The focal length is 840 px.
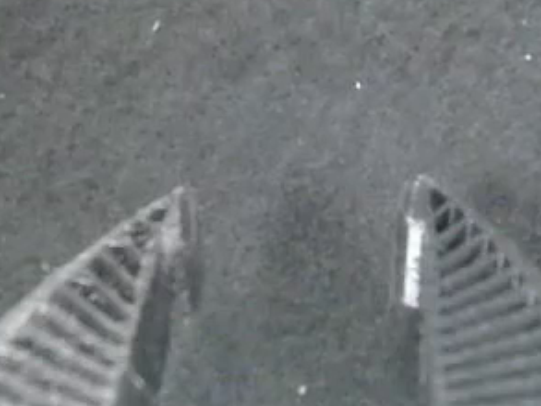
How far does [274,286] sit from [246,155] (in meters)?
0.023

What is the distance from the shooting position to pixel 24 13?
0.145 meters

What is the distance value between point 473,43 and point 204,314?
0.217 ft

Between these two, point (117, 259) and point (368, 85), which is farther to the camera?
point (368, 85)

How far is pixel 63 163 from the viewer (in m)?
0.146

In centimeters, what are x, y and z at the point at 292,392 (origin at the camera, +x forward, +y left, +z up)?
(14.6, -0.4, -3.2)

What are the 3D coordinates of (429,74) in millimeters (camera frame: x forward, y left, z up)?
(145, -28, 22)

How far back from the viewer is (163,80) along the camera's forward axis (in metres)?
0.145

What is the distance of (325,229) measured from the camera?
0.477 ft

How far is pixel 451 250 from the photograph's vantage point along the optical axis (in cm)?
11.8

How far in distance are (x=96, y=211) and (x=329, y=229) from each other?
40mm

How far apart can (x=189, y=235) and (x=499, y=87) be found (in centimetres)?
6.1

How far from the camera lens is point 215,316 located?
14.6 centimetres

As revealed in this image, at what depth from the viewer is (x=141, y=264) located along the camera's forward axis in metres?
0.113

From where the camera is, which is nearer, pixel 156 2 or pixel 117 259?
pixel 117 259

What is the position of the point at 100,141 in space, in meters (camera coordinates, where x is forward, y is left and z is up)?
(0.146, 0.030, 0.011)

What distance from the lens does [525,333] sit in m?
0.100

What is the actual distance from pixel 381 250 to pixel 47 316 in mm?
63

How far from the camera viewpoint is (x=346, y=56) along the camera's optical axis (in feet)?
0.474

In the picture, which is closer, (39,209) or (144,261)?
(144,261)
